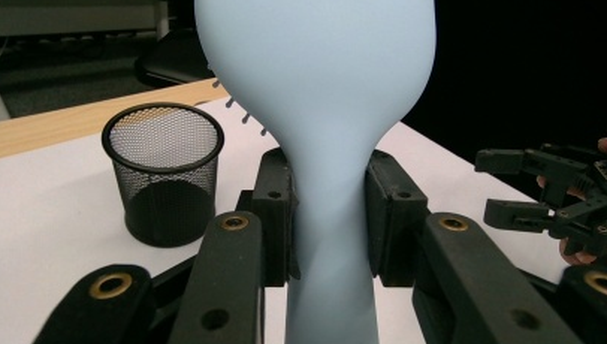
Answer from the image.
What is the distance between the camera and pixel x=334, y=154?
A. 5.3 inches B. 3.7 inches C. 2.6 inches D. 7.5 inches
B
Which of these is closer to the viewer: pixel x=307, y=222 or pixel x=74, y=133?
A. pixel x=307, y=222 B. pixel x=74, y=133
A
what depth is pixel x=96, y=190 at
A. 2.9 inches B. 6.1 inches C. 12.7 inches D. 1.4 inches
C
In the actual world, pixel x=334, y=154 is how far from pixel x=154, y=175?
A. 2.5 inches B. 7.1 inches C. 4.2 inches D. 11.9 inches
B
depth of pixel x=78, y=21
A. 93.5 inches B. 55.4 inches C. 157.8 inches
B
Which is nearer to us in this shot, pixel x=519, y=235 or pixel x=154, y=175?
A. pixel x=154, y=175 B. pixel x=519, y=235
A
